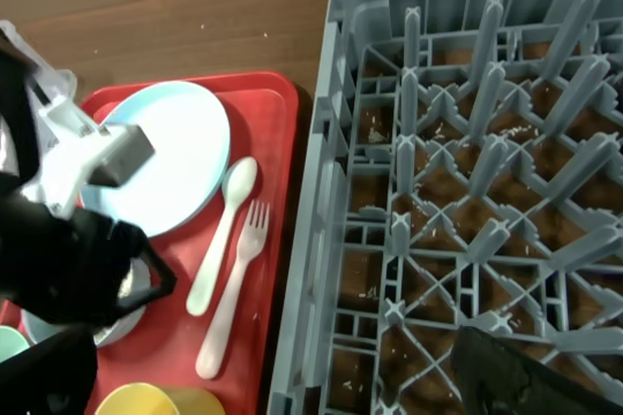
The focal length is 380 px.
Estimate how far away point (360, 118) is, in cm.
34.0
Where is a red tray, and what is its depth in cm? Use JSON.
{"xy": [151, 357], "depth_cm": 33.2}
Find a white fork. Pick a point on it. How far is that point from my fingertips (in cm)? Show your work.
Where the fingertips would meet: pixel (273, 343), depth ≈ 9.5 cm
White fork: pixel (250, 242), depth ≈ 33.5 cm
Ahead = object depth − fingertip depth = 33.5 − 9.5 = 24.0 cm
Right of the fingertips ≈ -2.1 cm
Down from the fingertips ≈ -0.2 cm
Distance = √(ahead² + right² + down²) = √(24.0² + (-2.1)² + (-0.2)²) = 24.1 cm
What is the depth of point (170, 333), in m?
0.335
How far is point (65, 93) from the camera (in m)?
0.499
